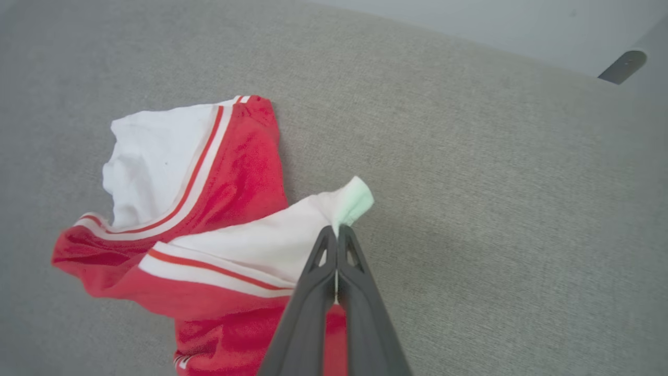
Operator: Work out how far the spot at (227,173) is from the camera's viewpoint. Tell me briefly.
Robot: Estimated at 19.7 cm.
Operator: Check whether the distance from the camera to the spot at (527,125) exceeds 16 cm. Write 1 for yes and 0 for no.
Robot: 1
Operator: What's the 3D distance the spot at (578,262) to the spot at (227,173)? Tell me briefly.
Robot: Looks like 27.7 cm.
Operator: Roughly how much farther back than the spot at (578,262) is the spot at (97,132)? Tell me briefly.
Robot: 6.0 cm more distance.
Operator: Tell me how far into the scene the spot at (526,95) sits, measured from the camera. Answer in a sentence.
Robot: It's roughly 24.1 cm from the lens.
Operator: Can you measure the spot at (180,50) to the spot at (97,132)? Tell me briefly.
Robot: Just about 12.2 cm.
